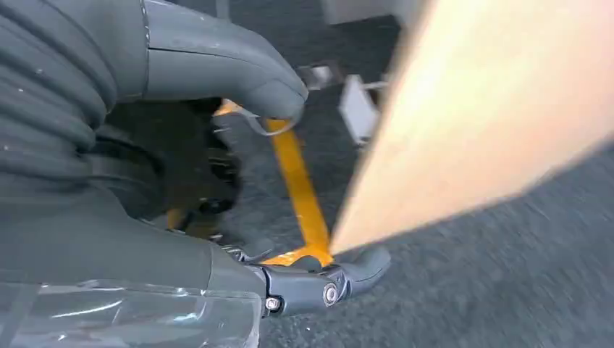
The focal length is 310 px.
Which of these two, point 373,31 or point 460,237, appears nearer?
point 460,237

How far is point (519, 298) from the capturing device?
0.746 metres

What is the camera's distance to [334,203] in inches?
33.10

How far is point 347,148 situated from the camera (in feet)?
3.043

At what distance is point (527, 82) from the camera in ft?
1.048

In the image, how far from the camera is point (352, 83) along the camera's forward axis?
87.0 centimetres

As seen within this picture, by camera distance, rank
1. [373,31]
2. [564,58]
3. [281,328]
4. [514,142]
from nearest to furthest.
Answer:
[564,58], [514,142], [281,328], [373,31]

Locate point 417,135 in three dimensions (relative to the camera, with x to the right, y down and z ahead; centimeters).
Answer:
(12.2, -4.5, 34.6)

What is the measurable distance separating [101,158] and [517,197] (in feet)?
3.236

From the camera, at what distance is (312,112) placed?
0.978m

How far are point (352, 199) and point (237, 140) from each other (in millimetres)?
529

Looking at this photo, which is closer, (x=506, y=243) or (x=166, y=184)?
(x=166, y=184)

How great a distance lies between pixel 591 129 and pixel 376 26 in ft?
2.823

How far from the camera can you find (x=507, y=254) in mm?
794

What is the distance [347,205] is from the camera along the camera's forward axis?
0.497m

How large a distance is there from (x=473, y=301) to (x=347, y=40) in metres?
0.923

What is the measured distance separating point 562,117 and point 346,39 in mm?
848

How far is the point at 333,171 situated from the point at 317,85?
0.318 metres

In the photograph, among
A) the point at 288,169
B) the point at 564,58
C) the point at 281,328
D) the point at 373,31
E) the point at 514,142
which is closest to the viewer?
the point at 564,58

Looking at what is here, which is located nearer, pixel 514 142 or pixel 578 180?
pixel 514 142

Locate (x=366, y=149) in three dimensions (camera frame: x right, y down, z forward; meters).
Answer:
(0.067, -0.031, 0.362)

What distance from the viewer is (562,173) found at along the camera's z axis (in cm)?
92.9

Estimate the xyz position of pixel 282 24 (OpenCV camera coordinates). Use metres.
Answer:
(-0.093, -0.557, 1.145)
